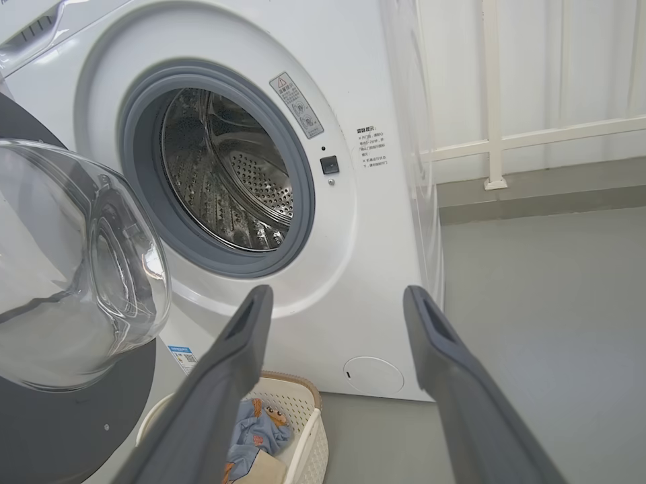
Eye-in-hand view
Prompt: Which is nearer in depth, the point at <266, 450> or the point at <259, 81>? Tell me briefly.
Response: It's the point at <259, 81>.

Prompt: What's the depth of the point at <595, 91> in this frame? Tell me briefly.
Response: The camera is 95.5 centimetres from the point at <595, 91>.

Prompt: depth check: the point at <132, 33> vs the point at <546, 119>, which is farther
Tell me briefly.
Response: The point at <546, 119> sits farther back.

